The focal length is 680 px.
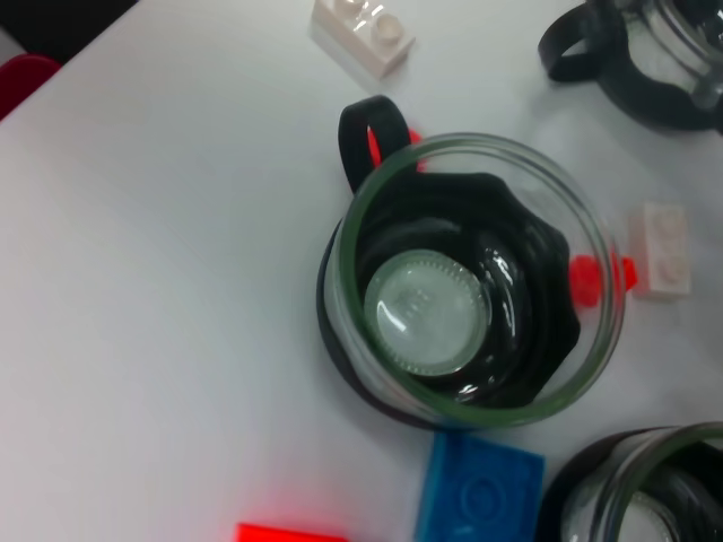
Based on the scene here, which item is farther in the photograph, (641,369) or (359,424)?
(641,369)

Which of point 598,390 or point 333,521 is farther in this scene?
point 598,390

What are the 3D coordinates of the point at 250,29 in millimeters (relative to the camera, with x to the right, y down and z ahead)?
(-39, -80, 225)

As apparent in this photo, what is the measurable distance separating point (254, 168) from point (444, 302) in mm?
73

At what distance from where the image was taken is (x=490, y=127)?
0.24m

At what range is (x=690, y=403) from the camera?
0.23 metres

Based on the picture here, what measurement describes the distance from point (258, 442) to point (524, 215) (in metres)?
0.10

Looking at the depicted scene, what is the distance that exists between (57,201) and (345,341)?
0.303 ft

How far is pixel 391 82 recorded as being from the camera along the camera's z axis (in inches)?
9.16

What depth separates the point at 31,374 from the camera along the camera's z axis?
0.18 m

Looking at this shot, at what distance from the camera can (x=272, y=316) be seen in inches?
7.99

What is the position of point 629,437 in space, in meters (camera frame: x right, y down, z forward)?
(0.075, 0.047, 0.199)

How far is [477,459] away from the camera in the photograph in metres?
0.20

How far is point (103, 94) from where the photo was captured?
20.8cm

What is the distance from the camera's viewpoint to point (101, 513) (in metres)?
0.18

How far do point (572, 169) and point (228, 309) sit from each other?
128 mm

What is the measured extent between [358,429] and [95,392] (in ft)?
0.24

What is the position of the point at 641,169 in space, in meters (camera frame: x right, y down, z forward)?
(0.098, -0.038, 0.248)

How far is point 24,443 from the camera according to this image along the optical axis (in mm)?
179

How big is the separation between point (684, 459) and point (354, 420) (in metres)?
0.10
